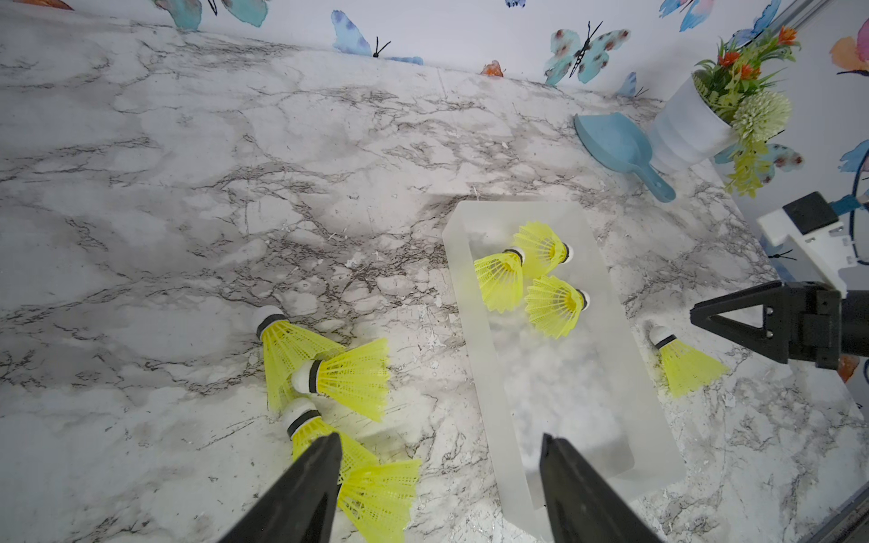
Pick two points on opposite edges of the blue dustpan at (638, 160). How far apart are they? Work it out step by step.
Physical size: about 18.8 cm
Opposite edges: (584, 115), (673, 189)
Size in pixels = sqrt((673 - 584)^2 + (189 - 115)^2) = 116 px
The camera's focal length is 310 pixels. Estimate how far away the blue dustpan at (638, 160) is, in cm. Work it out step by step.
Distance = focal length * physical size / size in pixels = 310 * 18.8 / 116 = 50.2 cm
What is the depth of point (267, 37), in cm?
39.0
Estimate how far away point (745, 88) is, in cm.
44.1
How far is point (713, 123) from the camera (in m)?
0.463
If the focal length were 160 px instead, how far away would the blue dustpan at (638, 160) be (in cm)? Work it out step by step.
Distance = focal length * physical size / size in pixels = 160 * 18.8 / 116 = 25.9 cm
